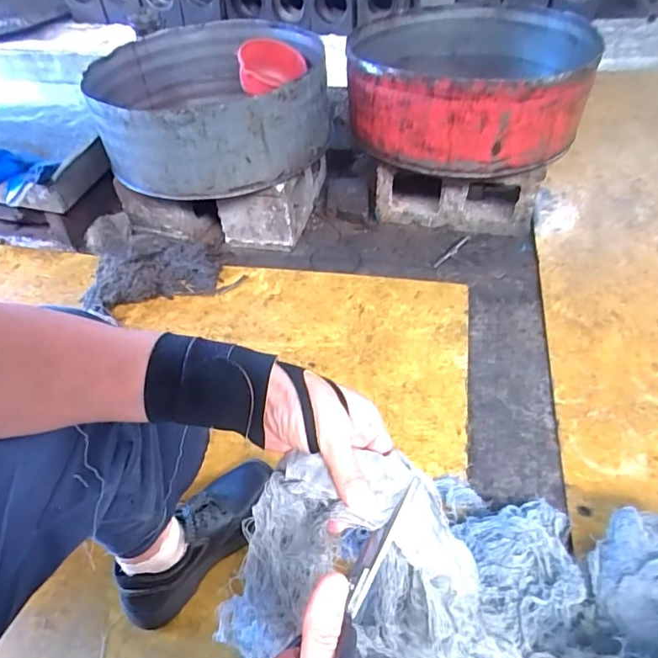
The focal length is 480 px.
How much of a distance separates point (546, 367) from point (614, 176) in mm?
723

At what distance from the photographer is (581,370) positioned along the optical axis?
35.14 inches

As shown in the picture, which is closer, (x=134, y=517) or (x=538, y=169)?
(x=134, y=517)

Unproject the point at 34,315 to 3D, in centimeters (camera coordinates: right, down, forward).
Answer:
(-19.6, -0.9, 32.2)

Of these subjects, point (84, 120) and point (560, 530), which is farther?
point (84, 120)

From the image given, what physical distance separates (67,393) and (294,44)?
1234 mm

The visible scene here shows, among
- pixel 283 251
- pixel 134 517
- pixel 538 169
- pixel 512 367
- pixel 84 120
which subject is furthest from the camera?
pixel 84 120

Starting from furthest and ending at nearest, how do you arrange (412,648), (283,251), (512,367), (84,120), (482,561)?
(84,120), (283,251), (512,367), (482,561), (412,648)

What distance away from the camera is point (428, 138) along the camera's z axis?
99.7 centimetres

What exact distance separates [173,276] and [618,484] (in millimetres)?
967

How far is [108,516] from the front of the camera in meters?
0.448

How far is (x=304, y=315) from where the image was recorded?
104.8cm

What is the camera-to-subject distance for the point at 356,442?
0.342 metres

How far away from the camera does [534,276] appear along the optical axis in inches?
42.26

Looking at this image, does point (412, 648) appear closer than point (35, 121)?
Yes

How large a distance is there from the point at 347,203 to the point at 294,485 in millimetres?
1021

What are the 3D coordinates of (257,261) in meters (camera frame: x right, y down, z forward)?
(-0.180, -0.170, 1.213)

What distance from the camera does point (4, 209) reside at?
121.4 centimetres

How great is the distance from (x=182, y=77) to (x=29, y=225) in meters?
0.571

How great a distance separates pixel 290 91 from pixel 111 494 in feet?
2.778

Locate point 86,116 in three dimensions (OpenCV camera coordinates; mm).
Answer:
(-758, -663, 1510)

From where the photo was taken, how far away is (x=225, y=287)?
3.707 feet

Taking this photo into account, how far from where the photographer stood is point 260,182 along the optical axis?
1.049 meters
